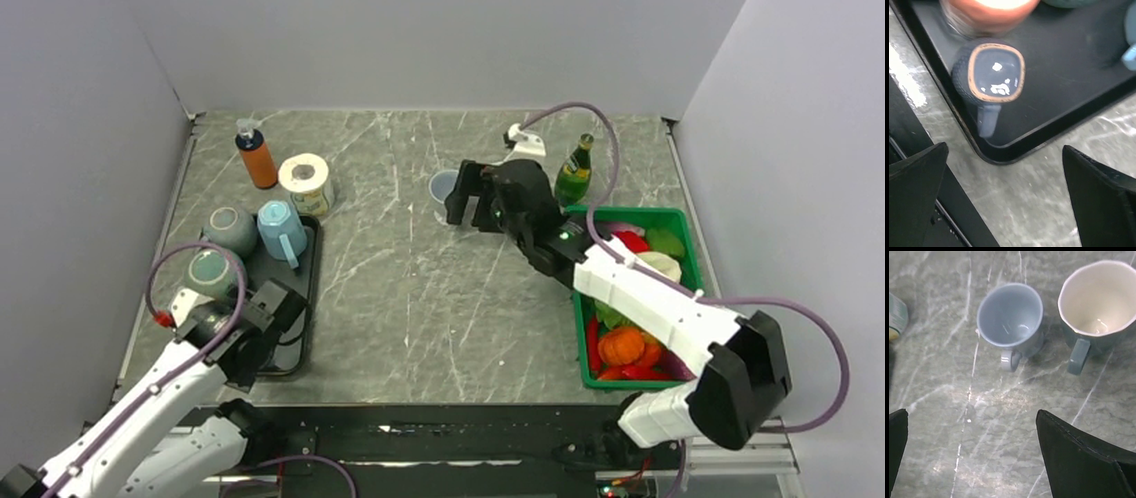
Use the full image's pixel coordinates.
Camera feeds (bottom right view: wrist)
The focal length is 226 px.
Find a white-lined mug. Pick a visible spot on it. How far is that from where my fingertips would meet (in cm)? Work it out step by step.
Where the fingertips would meet: at (971, 415), depth: about 14.9 cm
White-lined mug: at (1101, 297), depth: about 27.9 cm
Ahead = object depth - fingertip depth = 27.9 - 14.9 = 13.0 cm
Right of the fingertips: about 15.8 cm
Down from the fingertips: about -13.1 cm
Distance = sqrt(ahead^2 + right^2 + down^2) = sqrt(13.0^2 + 15.8^2 + (-13.1)^2) = 24.3 cm
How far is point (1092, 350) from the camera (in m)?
0.277
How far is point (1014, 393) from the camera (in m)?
0.361
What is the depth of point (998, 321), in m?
0.317
